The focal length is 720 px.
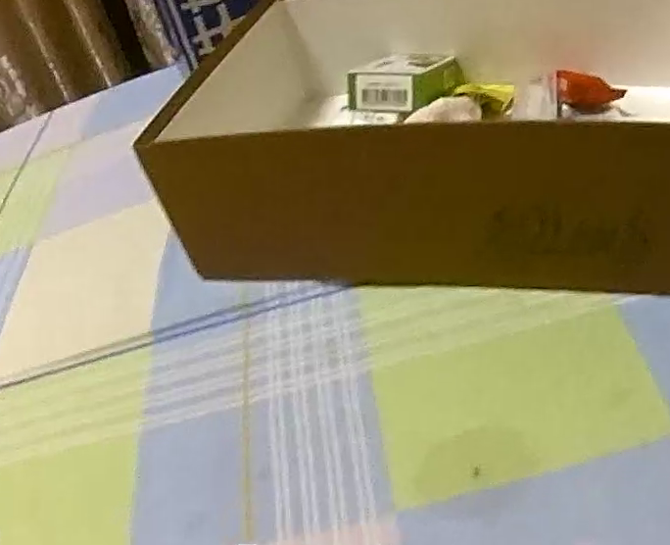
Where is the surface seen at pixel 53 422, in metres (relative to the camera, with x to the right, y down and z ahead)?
(-0.192, 0.095, 0.463)

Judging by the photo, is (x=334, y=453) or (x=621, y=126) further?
(x=334, y=453)

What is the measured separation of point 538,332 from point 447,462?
0.324 ft

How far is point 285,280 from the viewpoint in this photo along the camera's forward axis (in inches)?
19.47

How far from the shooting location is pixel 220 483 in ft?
1.265

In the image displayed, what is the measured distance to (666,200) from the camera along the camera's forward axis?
0.352 metres

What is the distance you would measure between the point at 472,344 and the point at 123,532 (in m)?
0.225

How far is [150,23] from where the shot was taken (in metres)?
1.640

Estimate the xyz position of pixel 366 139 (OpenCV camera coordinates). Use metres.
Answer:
(0.016, -0.071, 0.389)

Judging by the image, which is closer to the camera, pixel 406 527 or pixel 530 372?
pixel 406 527

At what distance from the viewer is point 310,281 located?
49.1 centimetres

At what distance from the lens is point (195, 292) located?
51.6cm

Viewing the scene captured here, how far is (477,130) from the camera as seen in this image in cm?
36.2

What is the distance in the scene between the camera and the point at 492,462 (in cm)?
34.9

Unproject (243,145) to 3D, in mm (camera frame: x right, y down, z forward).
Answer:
(-53, -74, 418)

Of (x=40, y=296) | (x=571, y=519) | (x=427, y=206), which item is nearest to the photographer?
(x=571, y=519)

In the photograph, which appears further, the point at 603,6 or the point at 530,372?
the point at 603,6

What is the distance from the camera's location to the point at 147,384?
0.462 metres

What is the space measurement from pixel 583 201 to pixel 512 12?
0.253 metres

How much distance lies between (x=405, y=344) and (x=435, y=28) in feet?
0.980

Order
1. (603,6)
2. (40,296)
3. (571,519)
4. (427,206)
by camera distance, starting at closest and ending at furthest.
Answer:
(571,519), (427,206), (603,6), (40,296)

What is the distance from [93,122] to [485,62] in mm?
445

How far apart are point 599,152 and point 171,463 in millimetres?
289
